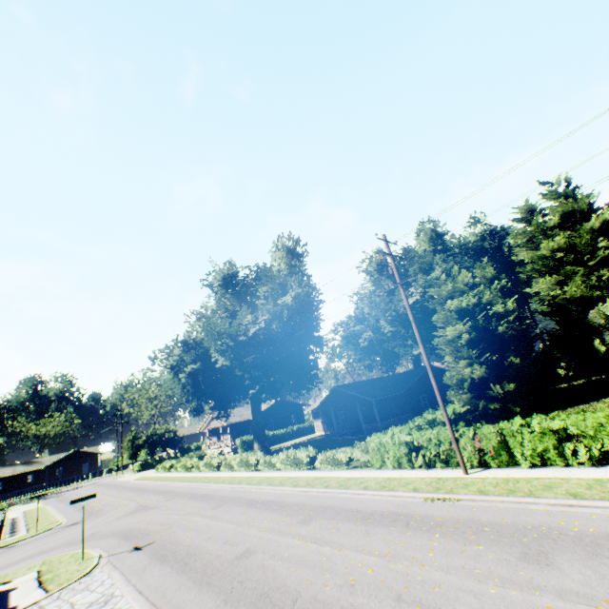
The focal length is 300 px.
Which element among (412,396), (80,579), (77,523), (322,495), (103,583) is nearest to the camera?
(103,583)

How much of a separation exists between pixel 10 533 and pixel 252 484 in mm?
20084

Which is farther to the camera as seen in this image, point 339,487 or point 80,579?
point 339,487

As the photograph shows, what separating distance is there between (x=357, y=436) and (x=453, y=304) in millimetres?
17582

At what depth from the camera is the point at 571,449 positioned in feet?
39.0

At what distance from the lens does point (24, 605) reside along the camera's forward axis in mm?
10148

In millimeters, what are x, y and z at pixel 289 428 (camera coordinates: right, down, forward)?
(-2366, 19919, 48844)

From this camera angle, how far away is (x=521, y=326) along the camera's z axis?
112ft

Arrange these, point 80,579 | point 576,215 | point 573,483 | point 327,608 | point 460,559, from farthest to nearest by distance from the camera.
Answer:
point 576,215
point 80,579
point 573,483
point 460,559
point 327,608

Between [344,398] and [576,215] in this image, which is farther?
[576,215]

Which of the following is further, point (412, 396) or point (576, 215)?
point (576, 215)

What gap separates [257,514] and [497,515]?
33.7 ft

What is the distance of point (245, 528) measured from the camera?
506 inches

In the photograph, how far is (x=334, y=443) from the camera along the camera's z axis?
32.2 m

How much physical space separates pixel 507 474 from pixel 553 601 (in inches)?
290

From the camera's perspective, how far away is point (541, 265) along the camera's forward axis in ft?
125

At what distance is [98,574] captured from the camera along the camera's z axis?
11.5m

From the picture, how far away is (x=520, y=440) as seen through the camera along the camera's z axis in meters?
12.3

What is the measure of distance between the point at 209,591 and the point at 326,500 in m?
6.77

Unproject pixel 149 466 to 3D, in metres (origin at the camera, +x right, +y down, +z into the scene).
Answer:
(-28.15, 29.54, 55.44)

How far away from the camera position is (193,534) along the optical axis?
1366cm

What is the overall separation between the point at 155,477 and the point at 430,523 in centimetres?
4025

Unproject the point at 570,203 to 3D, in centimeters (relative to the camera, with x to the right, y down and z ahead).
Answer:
(3196, -1218, 3659)
